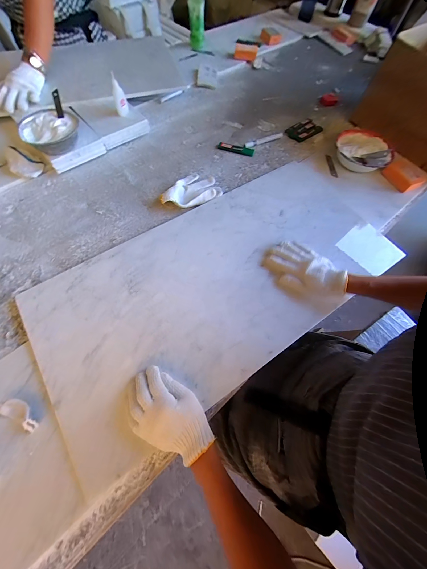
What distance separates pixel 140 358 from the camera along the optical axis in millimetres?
401

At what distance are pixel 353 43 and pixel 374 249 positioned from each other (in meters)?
0.976

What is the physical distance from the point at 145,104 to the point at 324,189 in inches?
26.70

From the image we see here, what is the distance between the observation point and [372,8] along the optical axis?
0.848m

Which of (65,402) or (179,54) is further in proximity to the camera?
(179,54)

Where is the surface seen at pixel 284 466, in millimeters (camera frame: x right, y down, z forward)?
(127, 326, 378)

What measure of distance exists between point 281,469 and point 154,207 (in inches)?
25.30

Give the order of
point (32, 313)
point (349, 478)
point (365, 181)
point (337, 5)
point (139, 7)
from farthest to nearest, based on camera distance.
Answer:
point (139, 7) > point (337, 5) > point (365, 181) > point (32, 313) > point (349, 478)

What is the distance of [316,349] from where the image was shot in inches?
18.52

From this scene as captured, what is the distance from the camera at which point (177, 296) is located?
454 mm

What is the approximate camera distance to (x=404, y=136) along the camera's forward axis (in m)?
0.620

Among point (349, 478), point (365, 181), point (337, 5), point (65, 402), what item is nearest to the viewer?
point (349, 478)

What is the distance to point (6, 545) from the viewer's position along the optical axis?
30.8 centimetres

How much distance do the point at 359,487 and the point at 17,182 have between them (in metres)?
0.912

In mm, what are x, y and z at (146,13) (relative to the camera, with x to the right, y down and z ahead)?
(-464, -1870, 1458)

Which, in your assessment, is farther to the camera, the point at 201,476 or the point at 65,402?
the point at 65,402

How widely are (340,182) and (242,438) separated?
2.353 ft

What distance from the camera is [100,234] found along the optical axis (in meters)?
0.537

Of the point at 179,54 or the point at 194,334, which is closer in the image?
the point at 194,334

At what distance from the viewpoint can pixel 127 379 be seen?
38.5cm

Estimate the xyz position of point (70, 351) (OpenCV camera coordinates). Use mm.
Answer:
(-271, 126, 400)

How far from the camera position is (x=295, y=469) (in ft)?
1.176

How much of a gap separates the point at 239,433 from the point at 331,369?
0.252 metres
